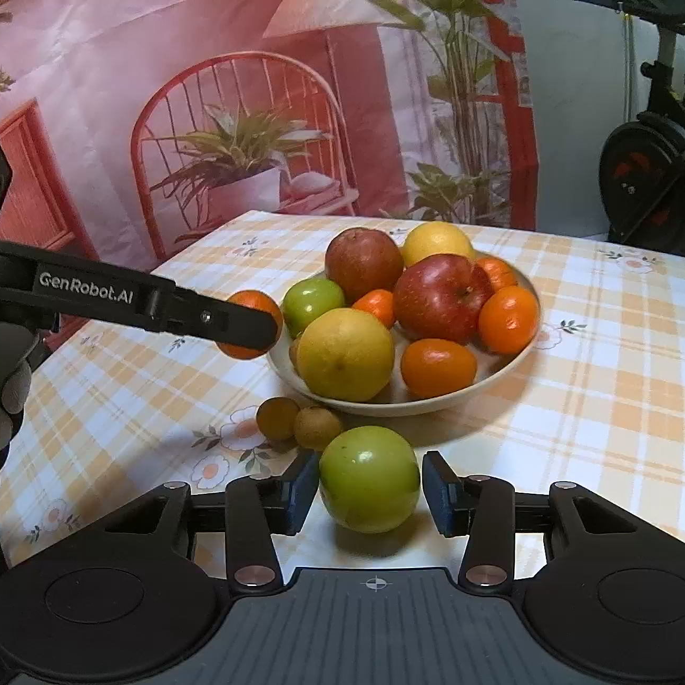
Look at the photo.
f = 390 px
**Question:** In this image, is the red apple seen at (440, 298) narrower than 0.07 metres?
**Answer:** yes

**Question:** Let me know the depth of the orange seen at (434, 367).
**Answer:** 210 millimetres

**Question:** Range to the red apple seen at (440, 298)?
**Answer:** 225 millimetres

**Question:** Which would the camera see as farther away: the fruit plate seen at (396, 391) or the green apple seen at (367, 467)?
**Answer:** the fruit plate

